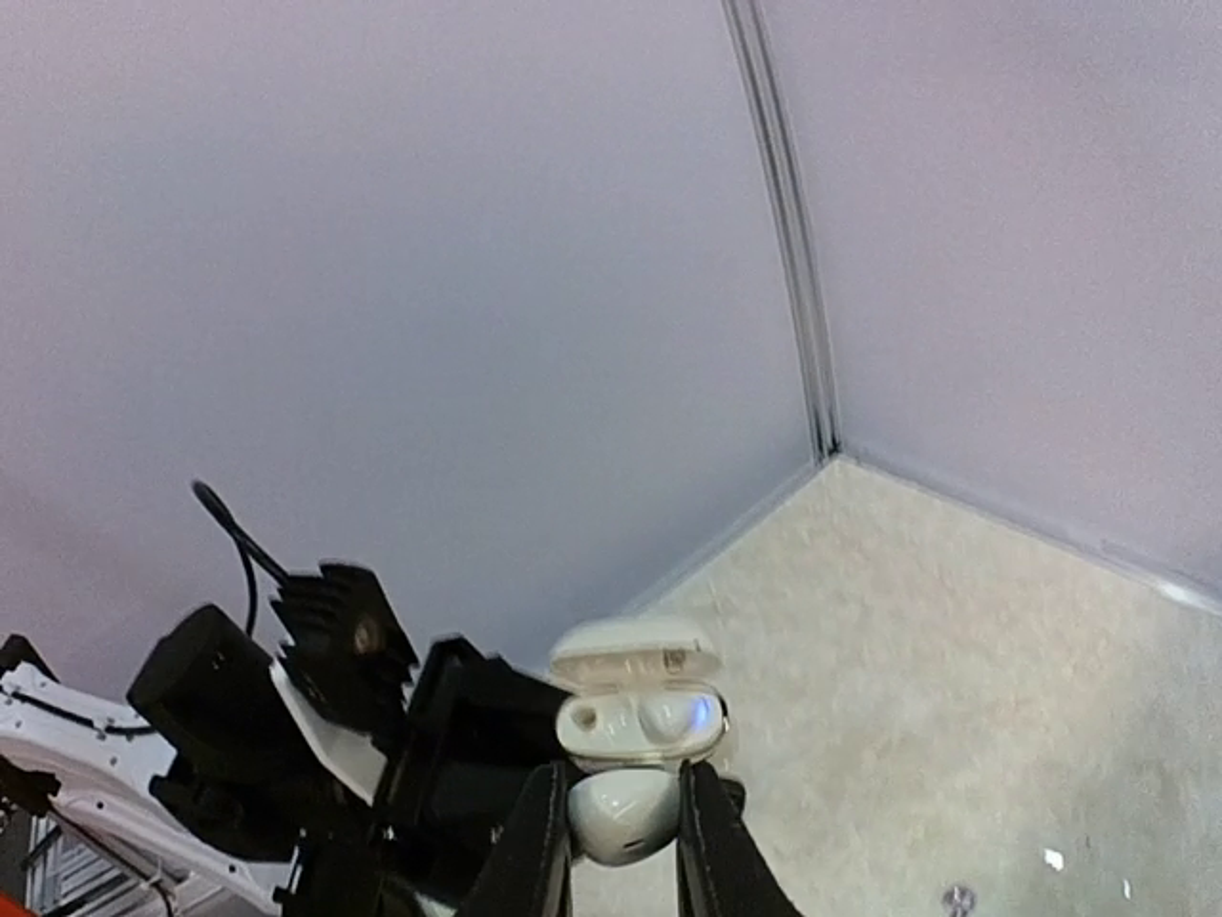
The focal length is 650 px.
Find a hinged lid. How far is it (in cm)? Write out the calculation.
Position in the image: (669, 648)
Edge pixels: (551, 657), (713, 644)
Size in pixels = sqrt((713 - 551)**2 + (657 - 644)**2) = 163 px
Actual size ~ 4.8 cm
Distance = focal length * actual size / size in pixels = 650 * 4.8 / 163 = 19.1 cm
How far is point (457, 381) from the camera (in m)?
0.572
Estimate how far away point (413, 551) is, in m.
0.591
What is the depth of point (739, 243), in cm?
71.8
